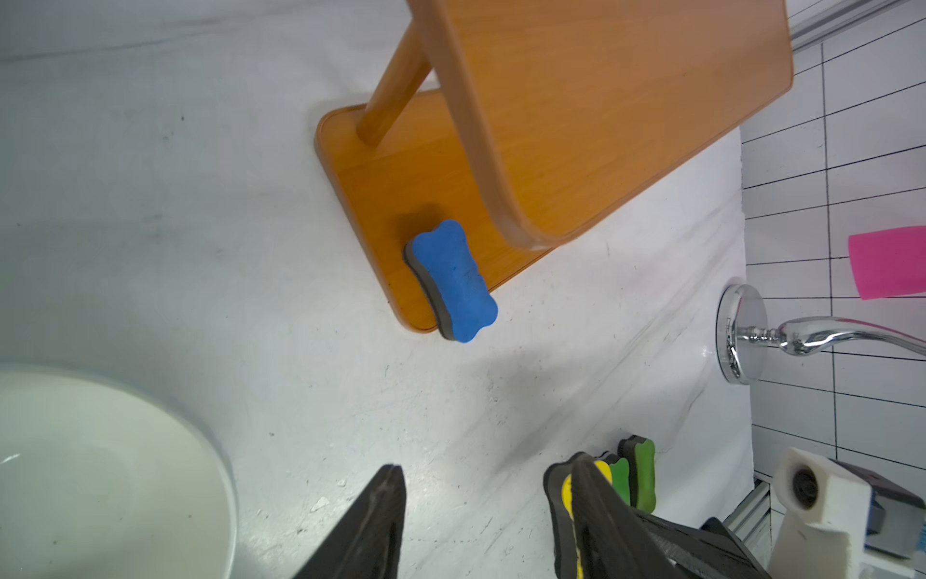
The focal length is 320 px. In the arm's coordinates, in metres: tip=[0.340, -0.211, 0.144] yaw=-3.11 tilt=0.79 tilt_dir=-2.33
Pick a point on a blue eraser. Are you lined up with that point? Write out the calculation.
Blue eraser: pixel (439, 258)
Where the gripper would land if it went straight down: (356, 388)
Offset right in the image ≈ 0.039 m
Offset up in the image ≈ 0.075 m
Image right, in the arm's axes = (cos(yaw), sin(yaw)) = (cos(-3.11), sin(-3.11)) = (-1.000, -0.032)
Image up, in the arm's axes = (-sin(yaw), cos(yaw)) = (0.032, -1.000)
Move = offset right · image right + offset up · image up = 0.039 · (-1.000, -0.032) + 0.075 · (0.032, -1.000) = (-0.037, -0.076) m
Goal = tip + move = (0.340, -0.211) + (-0.037, -0.076) = (0.303, -0.287) m
Distance to move = √((-0.037)² + (-0.076)²) = 0.085 m
Lined up (within 0.02 m)? 0.085 ≥ 0.02, so no
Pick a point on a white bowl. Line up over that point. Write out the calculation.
White bowl: pixel (117, 495)
Where the gripper would land if it went straight down: (356, 388)
Offset right in the image ≈ -0.101 m
Offset up in the image ≈ -0.031 m
Image right, in the arm's axes = (cos(yaw), sin(yaw)) = (cos(-3.11), sin(-3.11)) = (-1.000, -0.032)
Image up, in the arm's axes = (-sin(yaw), cos(yaw)) = (0.032, -1.000)
Move = offset right · image right + offset up · image up = -0.101 · (-1.000, -0.032) + (-0.031) · (0.032, -1.000) = (0.100, 0.034) m
Goal = tip + move = (0.340, -0.211) + (0.100, 0.034) = (0.440, -0.177) m
Distance to move = √(0.100² + 0.034²) = 0.106 m
Lined up already (within 0.02 m)? 0.106 ≥ 0.02, so no
